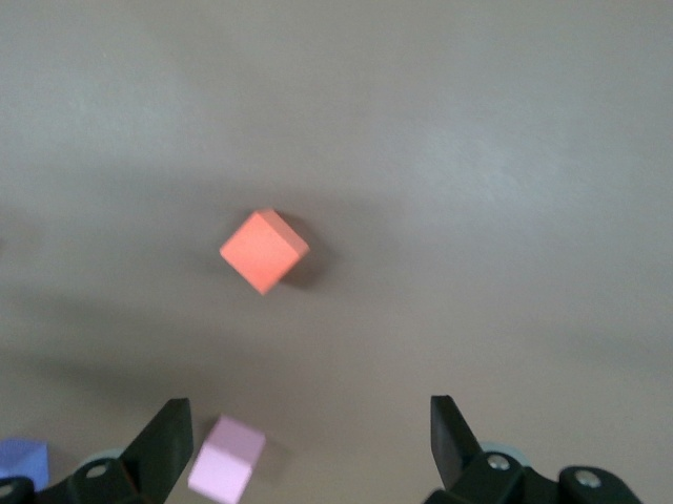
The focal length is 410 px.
If the purple block at column 229, row 452 were knocked straight sideways toward the farther of the photo's left and right edges, which edge would it head for, left or right? Format: JSON -> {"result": "right"}
To remove the purple block at column 229, row 452 from the shot by discarding one half, left or right, which half goes? Format: JSON -> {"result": "left"}
